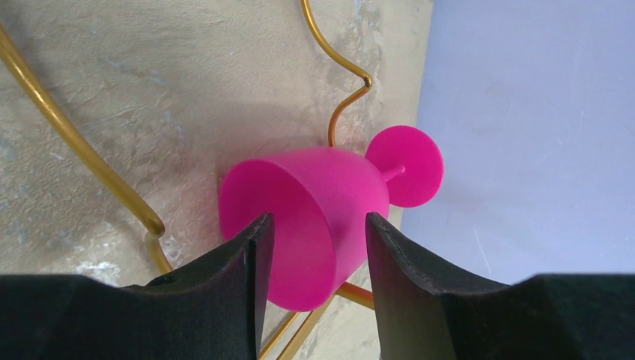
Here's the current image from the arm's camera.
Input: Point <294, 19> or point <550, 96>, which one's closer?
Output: point <294, 19>
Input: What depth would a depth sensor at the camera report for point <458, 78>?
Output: 409 millimeters
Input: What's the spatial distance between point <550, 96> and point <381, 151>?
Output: 223 millimeters
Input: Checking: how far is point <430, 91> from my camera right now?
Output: 432 millimeters
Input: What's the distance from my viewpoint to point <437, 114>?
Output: 431 millimeters
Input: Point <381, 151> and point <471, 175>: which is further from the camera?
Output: point <471, 175>
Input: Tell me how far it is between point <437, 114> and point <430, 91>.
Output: 33 millimeters
